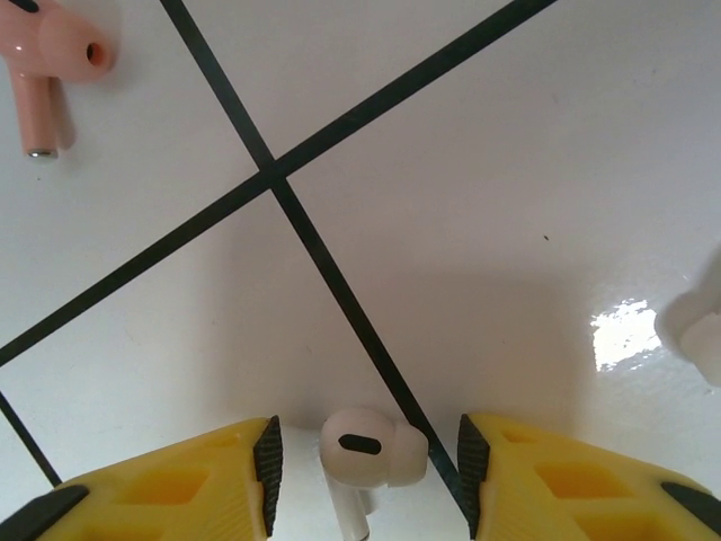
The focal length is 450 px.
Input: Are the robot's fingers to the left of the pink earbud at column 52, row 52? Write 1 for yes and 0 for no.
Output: 0
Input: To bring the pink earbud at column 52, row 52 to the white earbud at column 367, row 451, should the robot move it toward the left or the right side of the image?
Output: Right
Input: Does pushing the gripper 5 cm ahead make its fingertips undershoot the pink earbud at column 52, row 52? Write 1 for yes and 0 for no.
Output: 0
